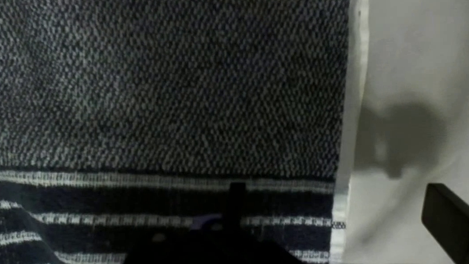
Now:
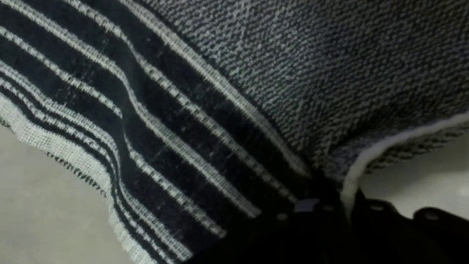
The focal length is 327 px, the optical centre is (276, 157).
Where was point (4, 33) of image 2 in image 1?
out of view
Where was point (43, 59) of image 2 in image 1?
out of view
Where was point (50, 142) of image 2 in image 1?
out of view
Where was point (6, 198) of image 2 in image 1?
out of view
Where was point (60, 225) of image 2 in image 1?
out of view
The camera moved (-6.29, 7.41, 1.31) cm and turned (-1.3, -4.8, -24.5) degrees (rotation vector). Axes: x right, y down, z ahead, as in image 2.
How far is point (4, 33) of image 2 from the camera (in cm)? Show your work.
Same point in image 1: out of view, so can't triangulate
Estimated depth ≈ 19.8 cm
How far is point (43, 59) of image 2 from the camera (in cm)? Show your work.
Same point in image 1: out of view, so can't triangulate
Estimated depth ≈ 19.7 cm
